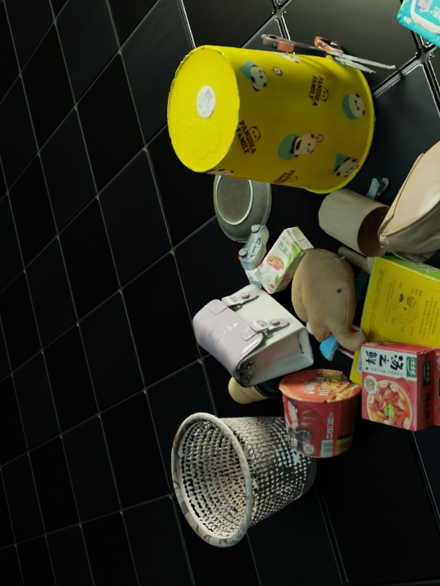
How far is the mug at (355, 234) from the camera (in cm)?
118.1
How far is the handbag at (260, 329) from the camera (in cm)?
130.2
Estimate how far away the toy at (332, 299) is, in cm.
118.6
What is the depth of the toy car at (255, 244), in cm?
136.6
